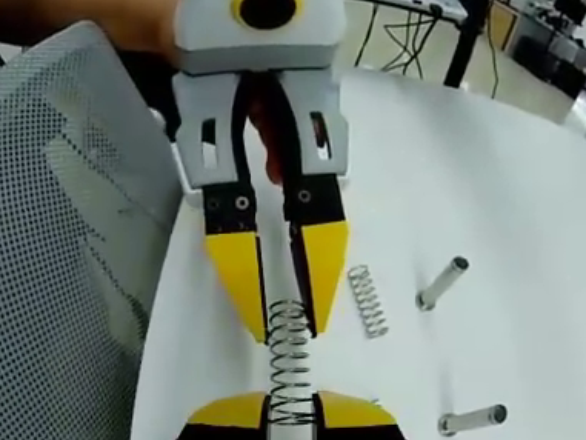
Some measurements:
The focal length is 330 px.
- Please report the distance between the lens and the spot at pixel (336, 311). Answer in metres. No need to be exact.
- 0.22 metres
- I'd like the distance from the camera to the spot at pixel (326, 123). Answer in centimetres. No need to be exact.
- 15 centimetres
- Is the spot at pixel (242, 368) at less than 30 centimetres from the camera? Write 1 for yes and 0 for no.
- 1
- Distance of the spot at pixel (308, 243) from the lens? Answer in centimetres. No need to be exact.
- 14 centimetres
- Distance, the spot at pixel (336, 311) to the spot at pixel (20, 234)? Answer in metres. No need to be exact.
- 0.21 metres
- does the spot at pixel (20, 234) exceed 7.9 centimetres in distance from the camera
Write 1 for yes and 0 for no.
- 1
